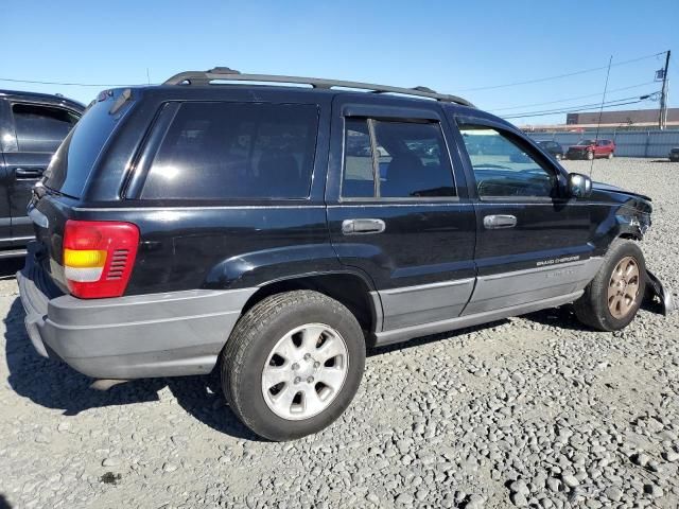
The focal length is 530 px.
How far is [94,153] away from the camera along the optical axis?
2.56m

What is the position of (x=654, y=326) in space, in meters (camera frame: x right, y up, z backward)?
(2.71, -0.62, -4.59)

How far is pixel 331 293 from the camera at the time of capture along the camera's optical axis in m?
3.11

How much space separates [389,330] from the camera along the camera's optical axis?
10.6ft

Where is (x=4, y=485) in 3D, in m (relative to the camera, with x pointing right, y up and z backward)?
(-1.54, -1.06, -2.45)

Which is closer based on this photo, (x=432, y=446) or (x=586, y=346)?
(x=432, y=446)

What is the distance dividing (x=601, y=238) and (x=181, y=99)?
3280mm

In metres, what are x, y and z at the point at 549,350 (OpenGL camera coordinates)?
(1.60, -0.73, -4.08)

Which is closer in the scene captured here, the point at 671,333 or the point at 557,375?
the point at 557,375

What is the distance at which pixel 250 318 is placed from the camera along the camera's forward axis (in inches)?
105

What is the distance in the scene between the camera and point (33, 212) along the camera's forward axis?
3080 millimetres

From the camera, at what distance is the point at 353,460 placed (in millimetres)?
2697

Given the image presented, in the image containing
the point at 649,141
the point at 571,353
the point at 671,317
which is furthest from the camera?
the point at 649,141

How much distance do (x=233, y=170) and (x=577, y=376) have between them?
2675 mm

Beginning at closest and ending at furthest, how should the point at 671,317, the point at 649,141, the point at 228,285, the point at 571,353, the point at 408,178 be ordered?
the point at 228,285 < the point at 408,178 < the point at 571,353 < the point at 671,317 < the point at 649,141

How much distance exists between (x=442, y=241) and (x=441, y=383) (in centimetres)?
97

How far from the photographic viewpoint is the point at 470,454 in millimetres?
2756

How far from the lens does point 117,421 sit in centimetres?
303

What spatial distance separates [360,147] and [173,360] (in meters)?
1.52

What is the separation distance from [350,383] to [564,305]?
105 inches

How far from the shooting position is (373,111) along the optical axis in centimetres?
312

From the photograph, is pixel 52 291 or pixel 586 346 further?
pixel 586 346

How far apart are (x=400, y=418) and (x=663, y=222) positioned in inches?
370
